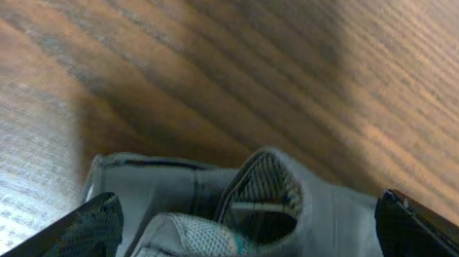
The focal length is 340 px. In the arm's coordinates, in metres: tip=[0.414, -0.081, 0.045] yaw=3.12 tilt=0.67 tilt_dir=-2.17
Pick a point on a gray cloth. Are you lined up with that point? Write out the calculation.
Gray cloth: pixel (258, 219)
Where the gripper would land, going straight down: (203, 181)
Error right in the picture ≈ 0.021 m
Error up in the picture ≈ -0.015 m
Picture right, in the arm's axes = (cos(yaw), sin(yaw)) = (cos(3.12), sin(3.12)) = (-1.000, 0.022)
Picture up, in the arm's axes = (-sin(yaw), cos(yaw)) = (-0.022, -1.000)
Move = error right * picture right + error up * picture up = 0.021 * (-1.000, 0.022) + (-0.015) * (-0.022, -1.000) = (-0.021, 0.015) m
Goal = tip + move = (0.414, -0.081) + (-0.021, 0.015) = (0.393, -0.066) m
Distance to move = sqrt((-0.021)^2 + 0.015^2) = 0.026 m
Lined up (within 0.02 m)? 0.026 >= 0.02, so no
